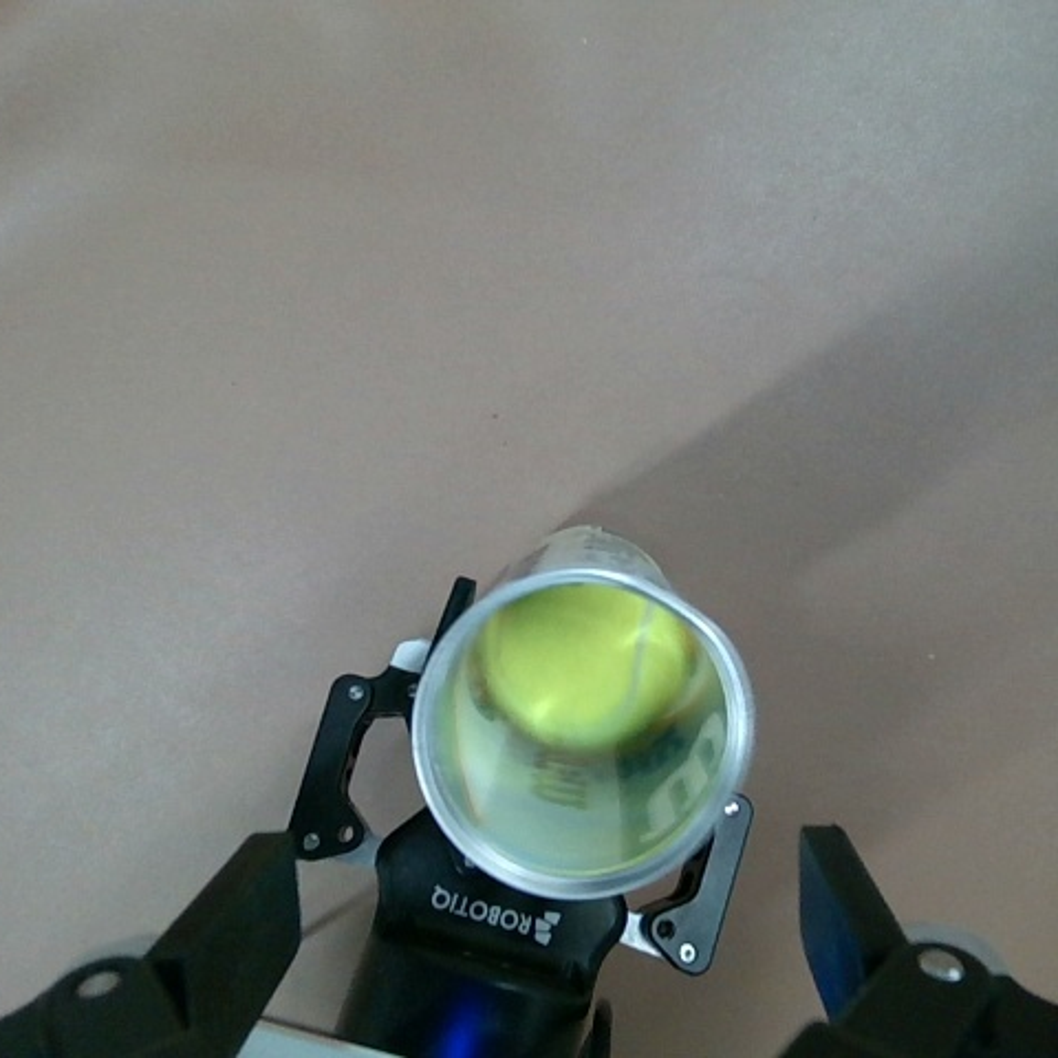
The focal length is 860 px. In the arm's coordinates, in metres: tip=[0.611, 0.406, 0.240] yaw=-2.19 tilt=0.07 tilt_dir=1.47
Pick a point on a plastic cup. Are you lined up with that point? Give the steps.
Plastic cup: at (585, 717)
Where the gripper would land: (575, 732)
Offset right in the image ≈ 0.003 m
Offset up in the image ≈ 0.003 m
Image right, in the arm's axes = (cos(yaw), sin(yaw)) = (cos(-2.19), sin(-2.19)) = (-0.580, -0.814)
Image up, in the arm's axes = (-sin(yaw), cos(yaw)) = (0.814, -0.580)
Move = offset right * image right + offset up * image up = 0.003 * (-0.580, -0.814) + 0.003 * (0.814, -0.580) = (0.001, -0.004) m
Target = tip + move = (0.611, 0.406) + (0.001, -0.004) = (0.612, 0.402) m
Distance to move = sqrt(0.001^2 + (-0.004)^2) = 0.004 m
Lined up (within 0.02 m)? 0.004 < 0.02, so yes
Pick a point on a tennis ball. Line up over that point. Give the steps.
Tennis ball: at (585, 662)
Where the gripper would land: (575, 732)
Offset right in the image ≈ 0.003 m
Offset up in the image ≈ 0.018 m
Image right, in the arm's axes = (cos(yaw), sin(yaw)) = (cos(-2.19), sin(-2.19)) = (-0.580, -0.814)
Image up, in the arm's axes = (-sin(yaw), cos(yaw)) = (0.814, -0.580)
Move = offset right * image right + offset up * image up = 0.003 * (-0.580, -0.814) + 0.018 * (0.814, -0.580) = (0.013, -0.013) m
Target = tip + move = (0.611, 0.406) + (0.013, -0.013) = (0.624, 0.393) m
Distance to move = sqrt(0.013^2 + (-0.013)^2) = 0.018 m
Already lined up (within 0.02 m)? 0.018 < 0.02, so yes
